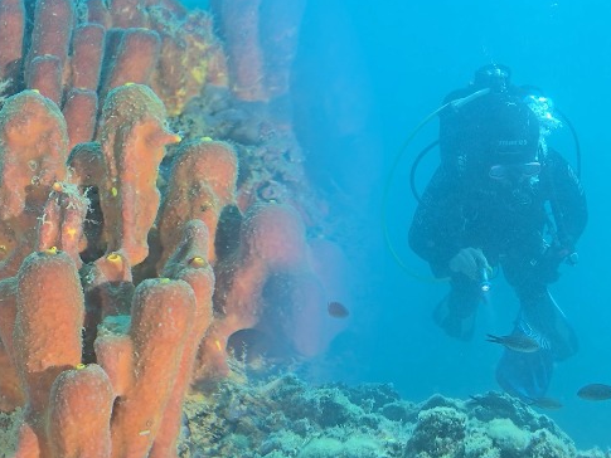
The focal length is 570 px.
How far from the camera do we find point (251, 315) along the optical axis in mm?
3420

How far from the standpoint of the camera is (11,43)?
3800 millimetres

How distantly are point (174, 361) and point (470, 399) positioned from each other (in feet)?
13.9

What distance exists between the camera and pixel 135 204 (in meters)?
2.37

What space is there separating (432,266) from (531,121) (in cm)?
238

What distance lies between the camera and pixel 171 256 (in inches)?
97.6

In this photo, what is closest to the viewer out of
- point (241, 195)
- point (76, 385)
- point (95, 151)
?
point (76, 385)

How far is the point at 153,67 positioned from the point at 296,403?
8.35 feet

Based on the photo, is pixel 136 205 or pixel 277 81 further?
pixel 277 81

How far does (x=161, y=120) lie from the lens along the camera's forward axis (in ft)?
7.79

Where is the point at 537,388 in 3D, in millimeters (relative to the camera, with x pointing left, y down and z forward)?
(-3156, 2180, 8082)

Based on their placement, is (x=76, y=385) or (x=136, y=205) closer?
(x=76, y=385)

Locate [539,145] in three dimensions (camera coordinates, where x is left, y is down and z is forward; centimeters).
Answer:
(-294, -106, 741)

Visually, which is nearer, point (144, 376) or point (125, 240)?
point (144, 376)

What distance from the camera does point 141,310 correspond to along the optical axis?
72.1 inches

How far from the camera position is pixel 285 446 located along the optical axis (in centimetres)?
300

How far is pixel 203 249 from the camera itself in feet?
7.73

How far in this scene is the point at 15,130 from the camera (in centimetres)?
236

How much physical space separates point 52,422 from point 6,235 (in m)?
1.12

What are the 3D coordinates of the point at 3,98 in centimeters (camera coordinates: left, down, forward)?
(189, -82, 343)

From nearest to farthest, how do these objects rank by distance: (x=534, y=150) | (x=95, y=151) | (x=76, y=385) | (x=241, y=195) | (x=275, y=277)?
(x=76, y=385) → (x=95, y=151) → (x=275, y=277) → (x=241, y=195) → (x=534, y=150)

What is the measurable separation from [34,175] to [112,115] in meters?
0.46

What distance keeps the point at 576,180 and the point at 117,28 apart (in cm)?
606
